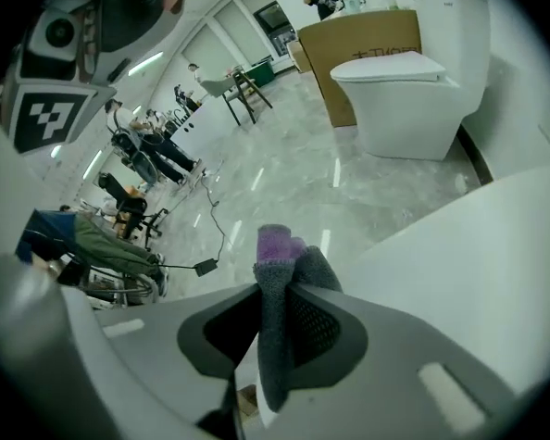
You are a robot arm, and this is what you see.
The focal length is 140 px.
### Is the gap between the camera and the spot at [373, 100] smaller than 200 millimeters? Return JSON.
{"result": false}

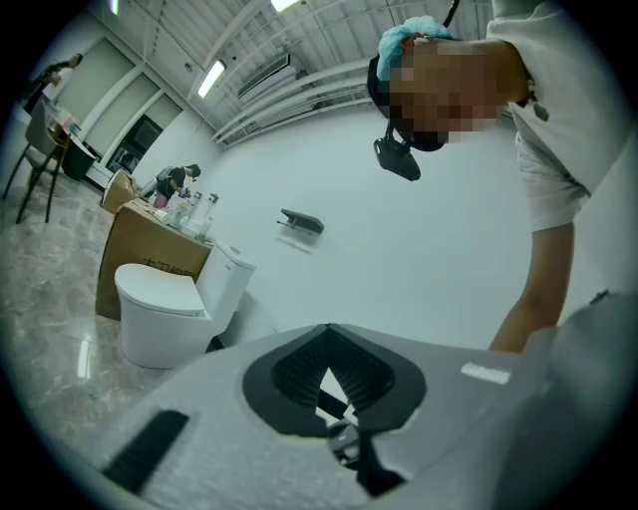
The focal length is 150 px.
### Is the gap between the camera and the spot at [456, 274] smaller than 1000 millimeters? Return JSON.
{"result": true}

